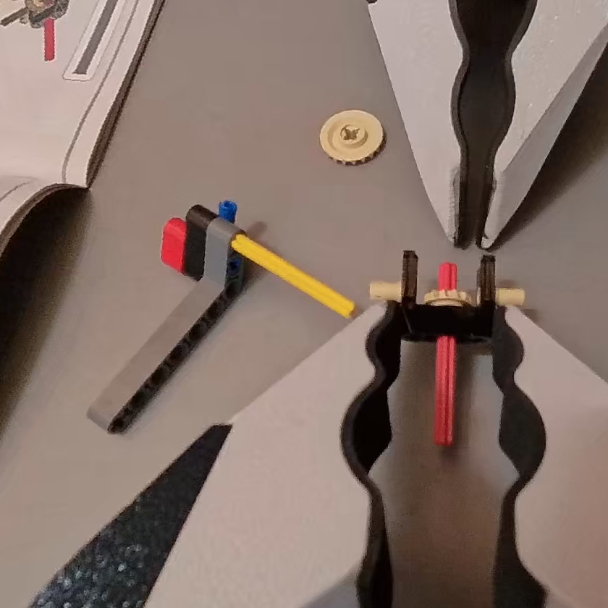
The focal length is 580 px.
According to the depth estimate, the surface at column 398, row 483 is 148 mm from the camera.
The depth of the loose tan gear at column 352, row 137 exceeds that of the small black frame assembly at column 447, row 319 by 59 mm.
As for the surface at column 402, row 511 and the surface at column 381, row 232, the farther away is the surface at column 381, row 232.
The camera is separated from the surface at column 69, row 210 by 217 mm.
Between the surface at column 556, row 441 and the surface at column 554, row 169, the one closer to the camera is the surface at column 556, row 441.
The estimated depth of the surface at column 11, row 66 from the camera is 251 mm.
